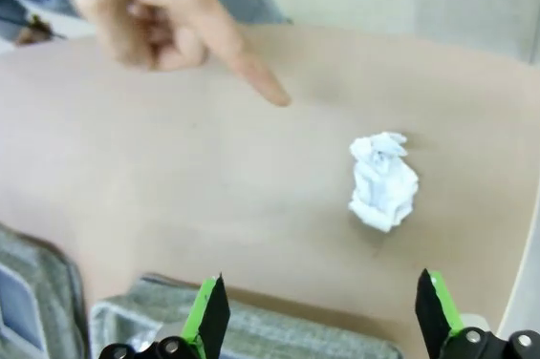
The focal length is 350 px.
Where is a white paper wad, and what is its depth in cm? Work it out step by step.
Location: (382, 181)
Endpoints: (382, 231), (385, 132)
Size in pixels = √((385 - 382)² + (231 - 132)²) = 99 px
Real size ≈ 7.6 cm
Distance = focal length × real size / size in pixels = 350 × 7.6 / 99 = 26.9 cm
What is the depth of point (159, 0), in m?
0.166
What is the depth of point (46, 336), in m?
0.307
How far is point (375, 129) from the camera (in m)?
0.269
